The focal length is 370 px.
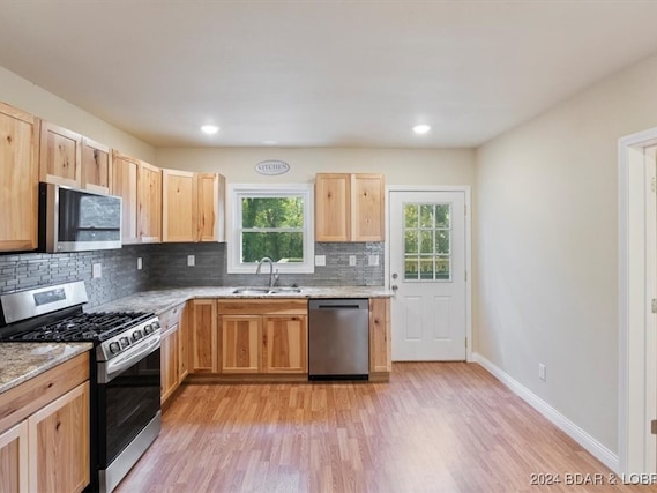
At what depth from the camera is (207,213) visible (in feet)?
12.8

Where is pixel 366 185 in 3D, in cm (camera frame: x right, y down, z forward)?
(41, -66, 402)

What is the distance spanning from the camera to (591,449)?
2.47 meters

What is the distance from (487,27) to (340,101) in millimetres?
1197

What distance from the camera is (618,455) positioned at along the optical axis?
2.26 meters

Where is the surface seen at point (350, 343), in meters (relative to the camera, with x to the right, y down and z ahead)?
(0.21, 0.95, 3.67)

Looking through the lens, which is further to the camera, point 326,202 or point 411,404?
point 326,202

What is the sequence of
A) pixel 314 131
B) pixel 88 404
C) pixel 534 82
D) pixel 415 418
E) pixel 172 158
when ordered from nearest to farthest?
1. pixel 88 404
2. pixel 534 82
3. pixel 415 418
4. pixel 314 131
5. pixel 172 158

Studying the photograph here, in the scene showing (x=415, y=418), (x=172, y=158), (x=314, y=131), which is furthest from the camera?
(x=172, y=158)

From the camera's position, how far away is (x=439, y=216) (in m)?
4.37

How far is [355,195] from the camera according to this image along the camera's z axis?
402 centimetres

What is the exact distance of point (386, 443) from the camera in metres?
2.59

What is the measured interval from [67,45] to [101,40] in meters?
0.22

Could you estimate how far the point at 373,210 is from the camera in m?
4.02

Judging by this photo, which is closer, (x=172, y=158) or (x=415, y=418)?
(x=415, y=418)

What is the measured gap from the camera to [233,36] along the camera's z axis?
1895 millimetres

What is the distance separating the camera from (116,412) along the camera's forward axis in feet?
6.98

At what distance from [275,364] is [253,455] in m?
1.23

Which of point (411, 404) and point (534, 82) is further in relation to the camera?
point (411, 404)

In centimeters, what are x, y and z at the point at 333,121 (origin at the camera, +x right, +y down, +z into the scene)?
(4, -110, 330)

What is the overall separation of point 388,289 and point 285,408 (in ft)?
5.84

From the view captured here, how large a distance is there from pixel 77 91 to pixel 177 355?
2.20 m

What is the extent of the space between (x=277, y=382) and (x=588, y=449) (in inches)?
100
